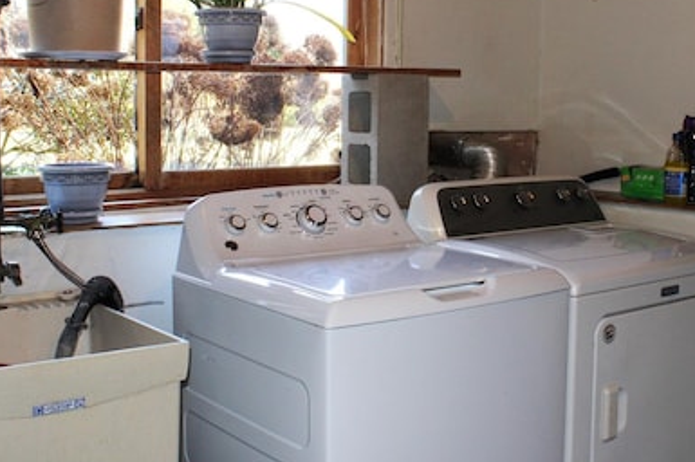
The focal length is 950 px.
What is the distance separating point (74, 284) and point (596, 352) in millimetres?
1173

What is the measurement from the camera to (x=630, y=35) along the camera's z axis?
3018mm

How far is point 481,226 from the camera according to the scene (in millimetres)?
2451

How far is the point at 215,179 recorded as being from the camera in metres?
2.77

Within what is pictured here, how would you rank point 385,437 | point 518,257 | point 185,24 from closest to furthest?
1. point 385,437
2. point 518,257
3. point 185,24

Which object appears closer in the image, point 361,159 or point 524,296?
point 524,296

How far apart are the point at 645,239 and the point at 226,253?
109 centimetres

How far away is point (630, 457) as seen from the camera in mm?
2179

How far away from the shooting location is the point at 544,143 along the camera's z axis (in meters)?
3.34

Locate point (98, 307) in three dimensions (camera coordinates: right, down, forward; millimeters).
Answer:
(-530, 162, 2080)

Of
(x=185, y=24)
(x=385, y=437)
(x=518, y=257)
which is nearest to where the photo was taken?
(x=385, y=437)

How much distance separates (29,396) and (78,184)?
0.82m

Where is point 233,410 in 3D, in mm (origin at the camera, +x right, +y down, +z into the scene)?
(-229, 363, 1969)

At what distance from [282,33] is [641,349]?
4.56ft

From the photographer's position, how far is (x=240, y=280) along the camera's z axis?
1932 millimetres

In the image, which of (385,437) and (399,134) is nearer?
(385,437)

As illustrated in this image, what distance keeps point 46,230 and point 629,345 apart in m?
1.34

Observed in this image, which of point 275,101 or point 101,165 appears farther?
point 275,101

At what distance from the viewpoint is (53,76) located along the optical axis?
252cm

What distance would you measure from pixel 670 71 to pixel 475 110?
0.65 meters

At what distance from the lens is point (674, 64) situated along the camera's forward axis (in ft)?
9.53

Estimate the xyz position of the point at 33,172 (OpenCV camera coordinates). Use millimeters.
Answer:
(-813, -154, 2525)

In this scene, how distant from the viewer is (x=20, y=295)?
82.8 inches
